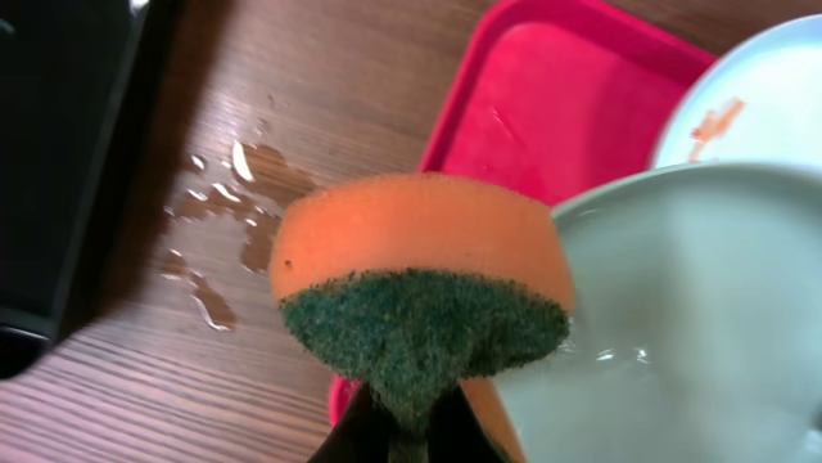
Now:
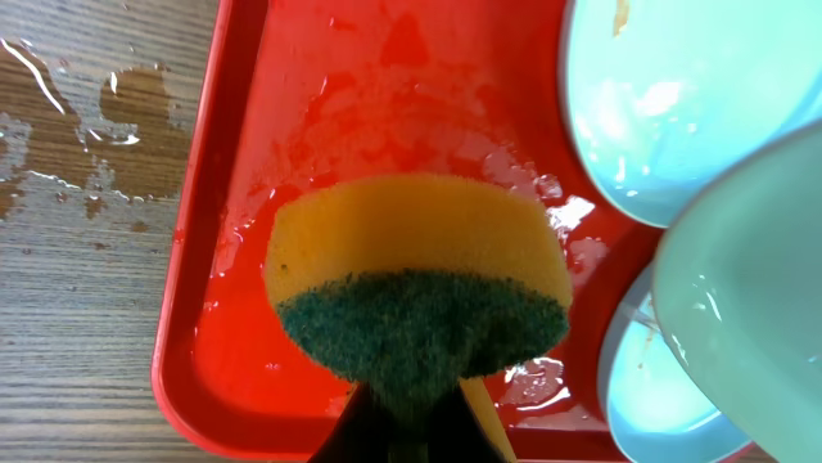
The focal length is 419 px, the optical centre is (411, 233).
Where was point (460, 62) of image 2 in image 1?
[567, 195]
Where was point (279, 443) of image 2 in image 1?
out of view
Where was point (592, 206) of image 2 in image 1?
hidden
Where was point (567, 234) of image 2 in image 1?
hidden
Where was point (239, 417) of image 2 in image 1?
hidden
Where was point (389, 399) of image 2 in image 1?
on the gripper
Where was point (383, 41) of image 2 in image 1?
[514, 179]
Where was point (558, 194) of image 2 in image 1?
hidden
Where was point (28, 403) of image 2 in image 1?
[243, 398]
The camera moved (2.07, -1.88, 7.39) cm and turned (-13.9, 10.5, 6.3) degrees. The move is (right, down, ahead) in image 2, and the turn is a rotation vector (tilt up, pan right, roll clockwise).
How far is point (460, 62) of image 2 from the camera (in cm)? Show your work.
In image 1: (567, 195)
Lens distortion: small
With the camera's turn undone = (567, 195) rotated by (13.9, -10.5, -6.3) degrees = (480, 79)
Shift in x = 480 - 460 = 20 px
Pixels from centre = 480 - 411 = 69 px
Depth = (focal length * move right - pixels from centre * move ahead) / shift = (419 * 2.07 - 69 * 7.39) / 20 = (867.33 - 509.91) / 20 = 357.42 / 20 = 17.9 cm
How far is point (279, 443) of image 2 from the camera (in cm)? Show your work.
In image 1: out of view, so can't triangulate
Depth ≈ 20.1 cm
